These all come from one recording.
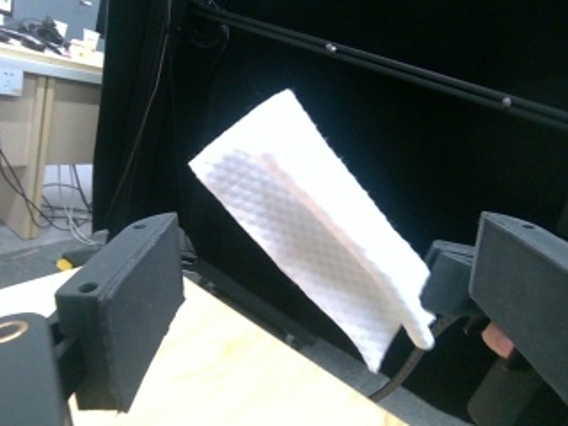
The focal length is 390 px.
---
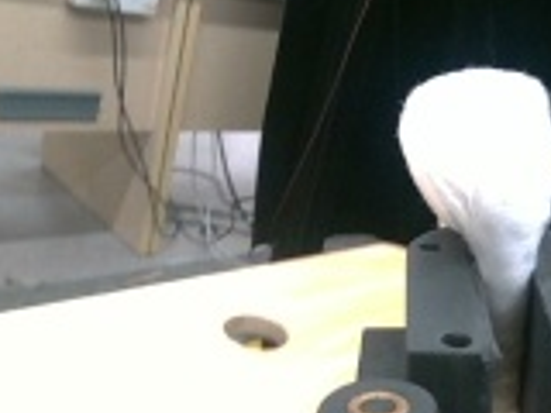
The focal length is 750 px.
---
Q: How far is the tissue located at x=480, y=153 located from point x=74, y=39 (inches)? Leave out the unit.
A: 61.4
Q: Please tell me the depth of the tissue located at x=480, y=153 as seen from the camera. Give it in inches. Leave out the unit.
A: 3.7
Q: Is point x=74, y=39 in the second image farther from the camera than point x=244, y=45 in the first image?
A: yes
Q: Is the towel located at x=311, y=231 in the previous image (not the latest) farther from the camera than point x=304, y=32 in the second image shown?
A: no
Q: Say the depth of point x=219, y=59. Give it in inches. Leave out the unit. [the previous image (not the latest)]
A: 53.2
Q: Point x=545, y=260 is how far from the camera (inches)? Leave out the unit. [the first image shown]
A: 2.9
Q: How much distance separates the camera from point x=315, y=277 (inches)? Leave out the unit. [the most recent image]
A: 26.5
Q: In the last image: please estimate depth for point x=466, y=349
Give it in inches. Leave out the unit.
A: 3.0
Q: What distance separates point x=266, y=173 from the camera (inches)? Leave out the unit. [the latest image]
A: 65.7
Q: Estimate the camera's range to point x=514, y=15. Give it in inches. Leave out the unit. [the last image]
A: 55.5
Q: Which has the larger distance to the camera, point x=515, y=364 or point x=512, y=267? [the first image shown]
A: point x=515, y=364
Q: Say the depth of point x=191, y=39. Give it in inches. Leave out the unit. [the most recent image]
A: 67.3
